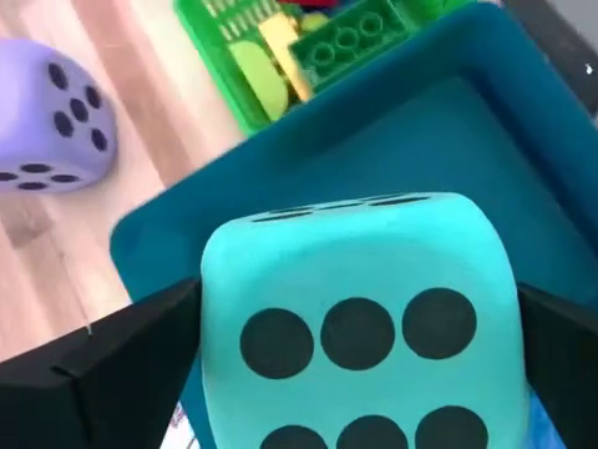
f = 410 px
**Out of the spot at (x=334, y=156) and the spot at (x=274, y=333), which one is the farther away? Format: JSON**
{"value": "spot at (x=334, y=156)"}

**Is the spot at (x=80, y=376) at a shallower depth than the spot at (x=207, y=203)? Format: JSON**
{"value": true}

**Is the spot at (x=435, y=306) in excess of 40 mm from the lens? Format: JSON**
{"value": true}

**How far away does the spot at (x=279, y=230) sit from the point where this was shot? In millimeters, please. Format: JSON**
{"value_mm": 93}

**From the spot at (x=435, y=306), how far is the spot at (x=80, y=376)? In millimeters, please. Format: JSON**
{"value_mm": 68}

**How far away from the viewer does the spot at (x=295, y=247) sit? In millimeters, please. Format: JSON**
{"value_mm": 91}

